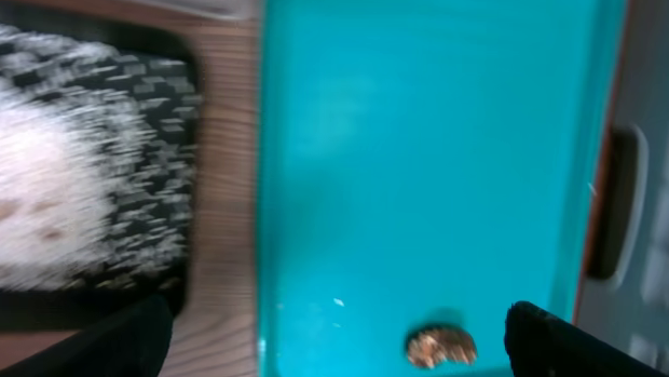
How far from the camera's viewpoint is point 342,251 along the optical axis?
0.946ft

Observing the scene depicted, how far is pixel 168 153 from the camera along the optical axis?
0.246 m

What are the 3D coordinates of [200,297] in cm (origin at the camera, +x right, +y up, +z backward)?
(-10.3, -8.4, -26.9)

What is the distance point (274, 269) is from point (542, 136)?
0.264 metres

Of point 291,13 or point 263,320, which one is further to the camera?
point 263,320

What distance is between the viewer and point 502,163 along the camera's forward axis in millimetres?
310

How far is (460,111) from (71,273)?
31.7cm

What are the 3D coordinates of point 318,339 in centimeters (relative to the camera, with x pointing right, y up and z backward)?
(-1.3, -12.8, -29.5)

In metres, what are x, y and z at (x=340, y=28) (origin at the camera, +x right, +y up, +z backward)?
(0.005, 0.119, -0.260)

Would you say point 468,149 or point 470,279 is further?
point 470,279

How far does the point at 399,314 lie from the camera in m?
0.310

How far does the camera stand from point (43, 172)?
0.229 m

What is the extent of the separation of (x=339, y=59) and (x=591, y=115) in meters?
0.240

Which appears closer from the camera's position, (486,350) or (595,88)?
(595,88)

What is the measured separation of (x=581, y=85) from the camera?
0.316m

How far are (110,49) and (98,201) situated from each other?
0.101 m

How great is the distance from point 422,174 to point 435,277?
0.095m

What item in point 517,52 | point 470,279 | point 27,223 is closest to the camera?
point 27,223

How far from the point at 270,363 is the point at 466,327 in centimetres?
18.5

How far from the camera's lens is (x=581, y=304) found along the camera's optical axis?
0.363 metres

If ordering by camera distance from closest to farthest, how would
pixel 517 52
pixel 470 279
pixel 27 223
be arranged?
1. pixel 27 223
2. pixel 517 52
3. pixel 470 279

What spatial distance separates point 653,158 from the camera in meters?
0.303

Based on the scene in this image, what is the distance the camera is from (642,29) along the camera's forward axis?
0.312 meters
